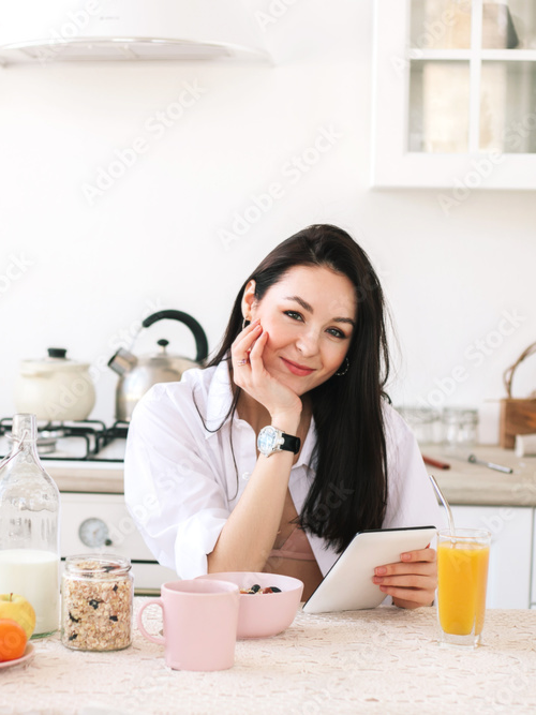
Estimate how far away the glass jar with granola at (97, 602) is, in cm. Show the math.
Opposite edges: (96, 554), (96, 651)
Actual span ≈ 10.9 cm
Span in pixels = 651 − 554 = 97 px
Focal length ≈ 970 px
Depth = focal length × actual span ÷ span in pixels = 970 × 10.9 ÷ 97 = 109.0 cm
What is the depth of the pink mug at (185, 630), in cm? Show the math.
Opposite edges: (137, 624), (237, 624)
Actual span ≈ 10.8 cm
Span in pixels = 237 − 137 = 100 px
Depth = focal length × actual span ÷ span in pixels = 970 × 10.8 ÷ 100 = 104.8 cm
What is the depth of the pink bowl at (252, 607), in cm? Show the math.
Opposite edges: (201, 577), (291, 577)
Actual span ≈ 10.7 cm
Span in pixels = 291 − 201 = 90 px
Depth = focal length × actual span ÷ span in pixels = 970 × 10.7 ÷ 90 = 115.3 cm
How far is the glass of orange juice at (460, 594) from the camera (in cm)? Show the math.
Opposite edges: (464, 528), (457, 644)
Actual span ≈ 14.0 cm
Span in pixels = √((464 − 457)² + (644 − 528)²) = 116 px
Depth = focal length × actual span ÷ span in pixels = 970 × 14.0 ÷ 116 = 117.1 cm
